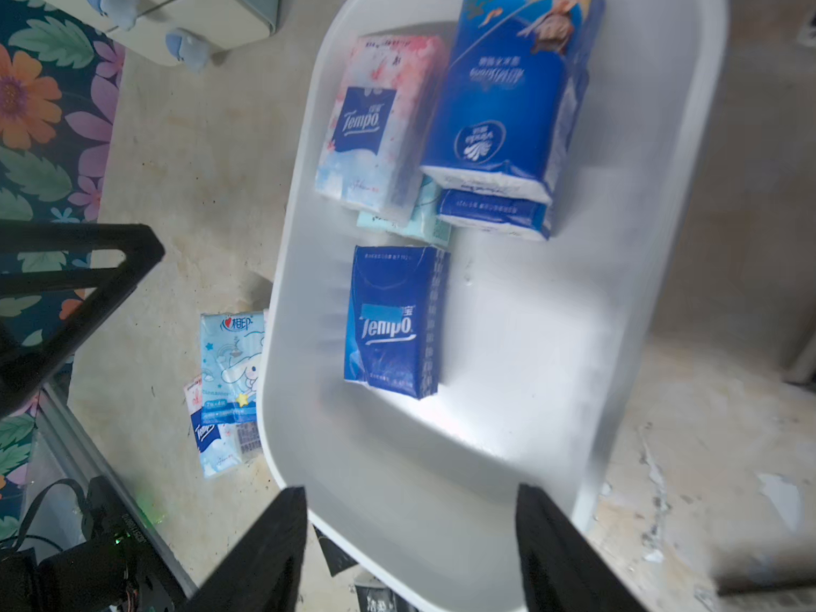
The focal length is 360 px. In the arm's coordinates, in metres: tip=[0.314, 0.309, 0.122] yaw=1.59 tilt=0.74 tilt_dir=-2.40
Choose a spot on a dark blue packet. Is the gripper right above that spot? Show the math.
Dark blue packet: at (396, 323)
Spot straight below the gripper: (504, 422)
Error right in the picture ≈ -0.046 m
Error up in the picture ≈ 0.047 m
Picture right, in the arm's axes = (cos(yaw), sin(yaw)) = (cos(1.59), sin(1.59)) = (-0.019, 1.000)
Picture up, in the arm's axes = (-sin(yaw), cos(yaw)) = (-1.000, -0.019)
Move = error right × picture right + error up × picture up = -0.046 × (-0.019, 1.000) + 0.047 × (-1.000, -0.019) = (-0.046, -0.047) m
Target = tip + move = (0.314, 0.309) + (-0.046, -0.047) = (0.268, 0.262) m
Length of the move = √((-0.046)² + (-0.047)²) = 0.066 m
Lined up (within 0.02 m)? 0.066 ≥ 0.02, so no
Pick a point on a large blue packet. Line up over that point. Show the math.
Large blue packet: at (508, 94)
Spot straight below the gripper: (504, 422)
Error right in the picture ≈ 0.019 m
Error up in the picture ≈ 0.123 m
Picture right, in the arm's axes = (cos(yaw), sin(yaw)) = (cos(1.59), sin(1.59)) = (-0.019, 1.000)
Picture up, in the arm's axes = (-sin(yaw), cos(yaw)) = (-1.000, -0.019)
Move = error right × picture right + error up × picture up = 0.019 × (-0.019, 1.000) + 0.123 × (-1.000, -0.019) = (-0.123, 0.017) m
Target = tip + move = (0.314, 0.309) + (-0.123, 0.017) = (0.191, 0.326) m
Length of the move = √((-0.123)² + 0.017²) = 0.124 m
Lined up before moving (within 0.02 m)? 0.124 ≥ 0.02, so no
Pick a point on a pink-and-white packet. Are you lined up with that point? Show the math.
Pink-and-white packet: at (373, 121)
Spot straight below the gripper: (504, 422)
Error right in the picture ≈ -0.039 m
Error up in the picture ≈ 0.130 m
Picture right, in the arm's axes = (cos(yaw), sin(yaw)) = (cos(1.59), sin(1.59)) = (-0.019, 1.000)
Picture up, in the arm's axes = (-sin(yaw), cos(yaw)) = (-1.000, -0.019)
Move = error right × picture right + error up × picture up = -0.039 × (-0.019, 1.000) + 0.130 × (-1.000, -0.019) = (-0.129, -0.041) m
Target = tip + move = (0.314, 0.309) + (-0.129, -0.041) = (0.185, 0.268) m
Length of the move = √((-0.129)² + (-0.041)²) = 0.135 m
Lined up (within 0.02 m)? 0.135 ≥ 0.02, so no
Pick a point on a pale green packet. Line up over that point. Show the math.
Pale green packet: at (425, 223)
Spot straight below the gripper: (504, 422)
Error right in the picture ≈ -0.029 m
Error up in the picture ≈ 0.094 m
Picture right, in the arm's axes = (cos(yaw), sin(yaw)) = (cos(1.59), sin(1.59)) = (-0.019, 1.000)
Picture up, in the arm's axes = (-sin(yaw), cos(yaw)) = (-1.000, -0.019)
Move = error right × picture right + error up × picture up = -0.029 × (-0.019, 1.000) + 0.094 × (-1.000, -0.019) = (-0.093, -0.031) m
Target = tip + move = (0.314, 0.309) + (-0.093, -0.031) = (0.221, 0.278) m
Length of the move = √((-0.093)² + (-0.031)²) = 0.098 m
Lined up before moving (within 0.02 m)? 0.098 ≥ 0.02, so no
